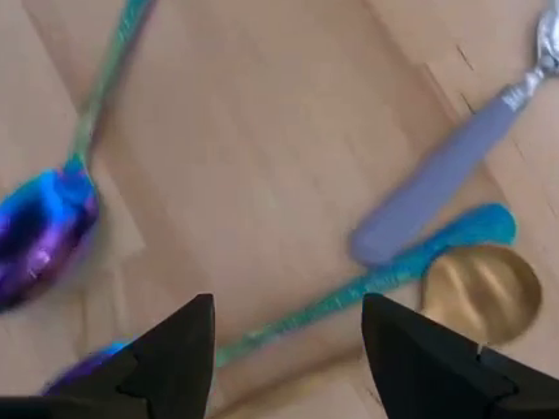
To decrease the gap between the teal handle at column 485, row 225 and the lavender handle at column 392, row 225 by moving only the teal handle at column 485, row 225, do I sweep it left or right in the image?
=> left
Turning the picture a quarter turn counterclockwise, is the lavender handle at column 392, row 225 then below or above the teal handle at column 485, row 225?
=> below
